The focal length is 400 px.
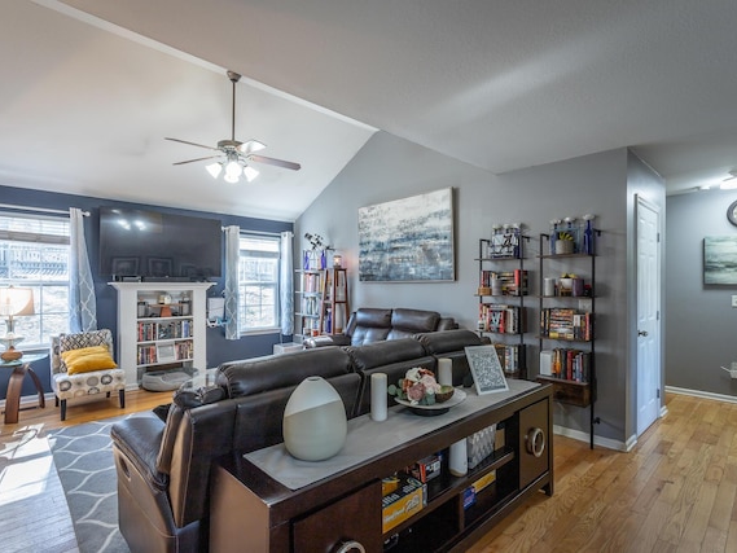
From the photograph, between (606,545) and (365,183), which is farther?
(365,183)

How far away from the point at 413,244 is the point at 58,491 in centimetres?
394

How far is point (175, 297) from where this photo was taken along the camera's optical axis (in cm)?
562

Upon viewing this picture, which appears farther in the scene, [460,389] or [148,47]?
[148,47]

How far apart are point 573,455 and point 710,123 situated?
2.61m

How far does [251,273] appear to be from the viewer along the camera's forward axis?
6555mm

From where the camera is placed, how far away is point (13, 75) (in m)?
3.39

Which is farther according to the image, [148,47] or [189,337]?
[189,337]

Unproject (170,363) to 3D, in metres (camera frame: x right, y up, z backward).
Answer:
(-2.70, -1.18, -5.44)

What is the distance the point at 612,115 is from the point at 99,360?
515 centimetres

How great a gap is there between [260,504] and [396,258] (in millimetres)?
4131

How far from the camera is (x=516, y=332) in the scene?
3.77 meters

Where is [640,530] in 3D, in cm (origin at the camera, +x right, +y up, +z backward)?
(150, -140, -220)

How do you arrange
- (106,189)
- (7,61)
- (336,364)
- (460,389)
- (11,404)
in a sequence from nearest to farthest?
1. (336,364)
2. (460,389)
3. (7,61)
4. (11,404)
5. (106,189)

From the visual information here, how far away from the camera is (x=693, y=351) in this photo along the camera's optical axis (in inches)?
184

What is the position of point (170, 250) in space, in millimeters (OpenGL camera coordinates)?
(-2699, 354, -5429)

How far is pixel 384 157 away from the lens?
5426mm

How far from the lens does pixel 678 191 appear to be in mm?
4655

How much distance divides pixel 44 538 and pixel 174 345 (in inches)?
137

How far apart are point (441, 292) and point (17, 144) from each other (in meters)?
4.75

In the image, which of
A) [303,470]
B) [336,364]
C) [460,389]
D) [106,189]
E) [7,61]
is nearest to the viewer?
[303,470]

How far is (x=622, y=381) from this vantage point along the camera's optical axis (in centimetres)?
330

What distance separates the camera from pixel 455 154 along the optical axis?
348 centimetres
